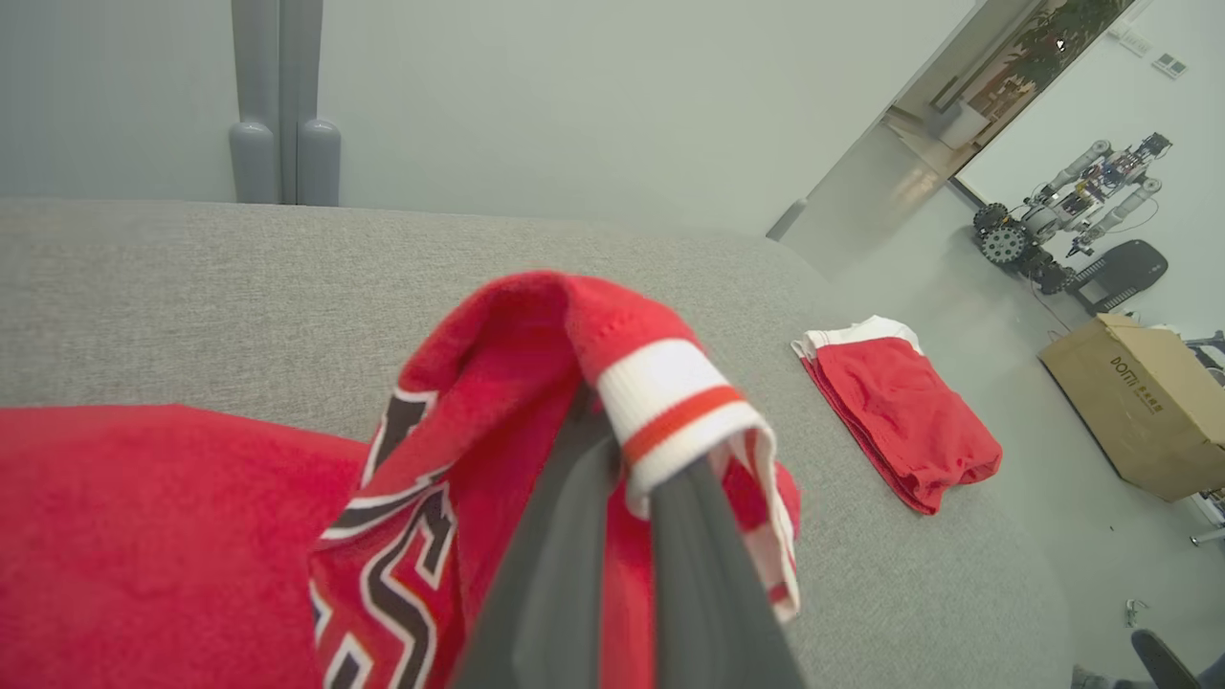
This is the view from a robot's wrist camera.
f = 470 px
Prompt: To pick up the garment at [921, 433], how wide is it across in centimetres? Tell me briefly.
Response: Around 14.0cm, I'd say.

